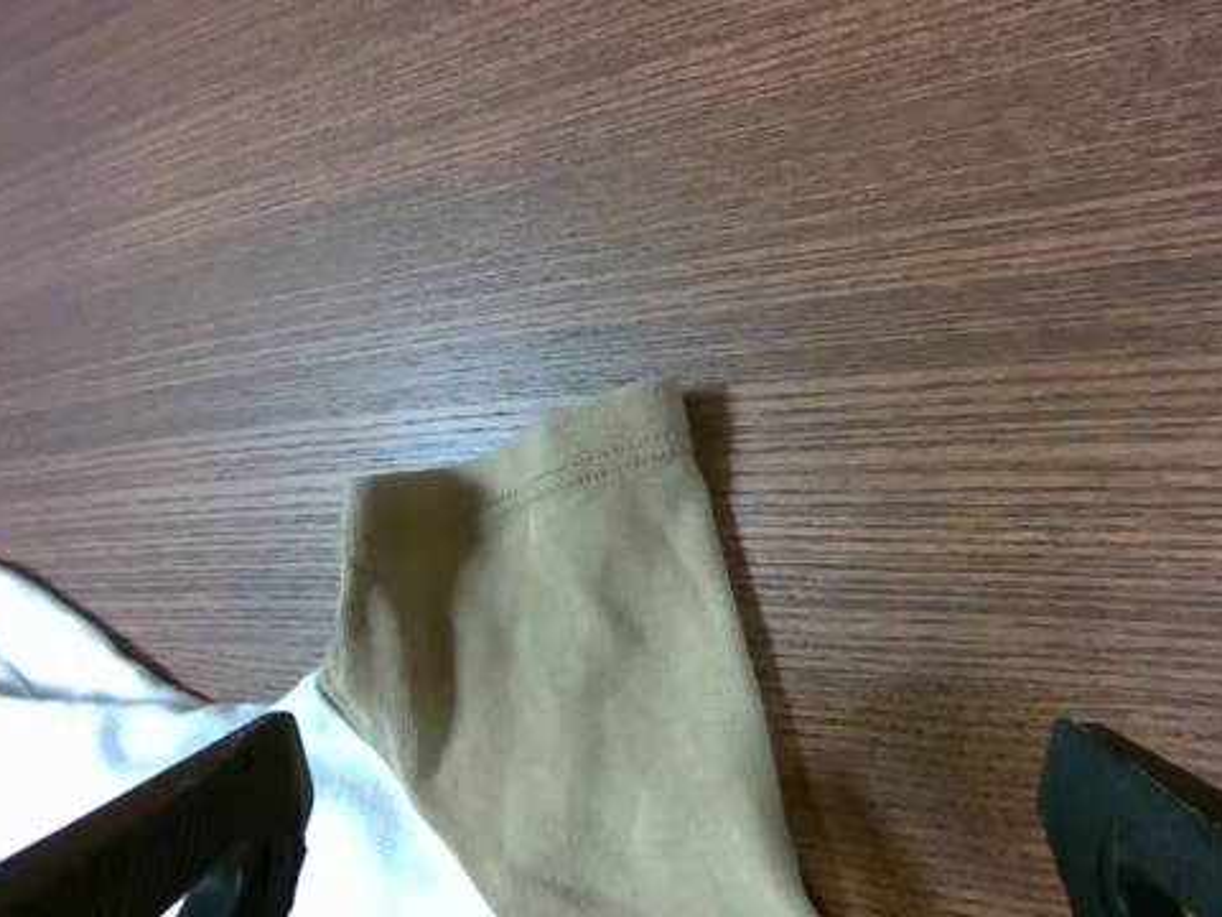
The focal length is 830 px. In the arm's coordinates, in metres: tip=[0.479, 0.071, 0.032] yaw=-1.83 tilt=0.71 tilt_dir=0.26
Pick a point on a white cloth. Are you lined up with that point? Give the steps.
White cloth: pixel (36, 724)
Going straight down, the gripper lands at: (796, 714)
Gap right in the image ≈ -0.191 m
Gap up in the image ≈ -0.013 m
Image right, in the arm's axes = (cos(yaw), sin(yaw)) = (cos(-1.83), sin(-1.83)) = (-0.256, -0.967)
Image up, in the arm's axes = (-sin(yaw), cos(yaw)) = (0.967, -0.256)
Move = gap right * image right + gap up * image up = -0.191 * (-0.256, -0.967) + (-0.013) * (0.967, -0.256) = (0.036, 0.188) m
Goal = tip + move = (0.479, 0.071) + (0.036, 0.188) = (0.515, 0.259) m
Distance to move = sqrt(0.036^2 + 0.188^2) = 0.191 m
Lined up (within 0.02 m)? 0.191 >= 0.02, so no
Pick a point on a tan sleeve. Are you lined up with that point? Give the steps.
Tan sleeve: pixel (535, 676)
Going straight down, the gripper lands at: (796, 714)
Gap right in the image ≈ -0.051 m
Gap up in the image ≈ 0.004 m
Image right, in the arm's axes = (cos(yaw), sin(yaw)) = (cos(-1.83), sin(-1.83)) = (-0.256, -0.967)
Image up, in the arm's axes = (-sin(yaw), cos(yaw)) = (0.967, -0.256)
Move = gap right * image right + gap up * image up = -0.051 * (-0.256, -0.967) + 0.004 * (0.967, -0.256) = (0.017, 0.048) m
Goal = tip + move = (0.479, 0.071) + (0.017, 0.048) = (0.496, 0.119) m
Distance to move = sqrt(0.017^2 + 0.048^2) = 0.051 m
Lined up (within 0.02 m)? 0.051 >= 0.02, so no
